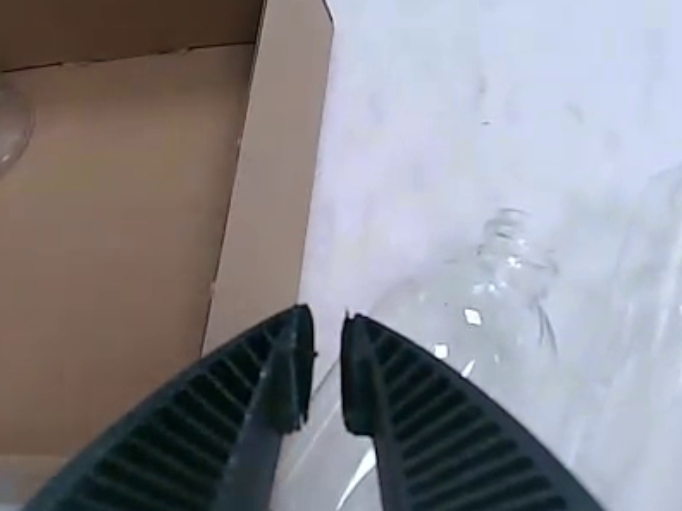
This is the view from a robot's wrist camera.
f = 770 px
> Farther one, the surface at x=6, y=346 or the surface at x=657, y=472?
That would be the surface at x=6, y=346.
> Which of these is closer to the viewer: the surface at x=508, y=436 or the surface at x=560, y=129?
The closer one is the surface at x=508, y=436.
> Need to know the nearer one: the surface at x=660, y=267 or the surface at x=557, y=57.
The surface at x=660, y=267 is closer to the camera.
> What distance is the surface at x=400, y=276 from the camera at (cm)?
About 21.7 centimetres.
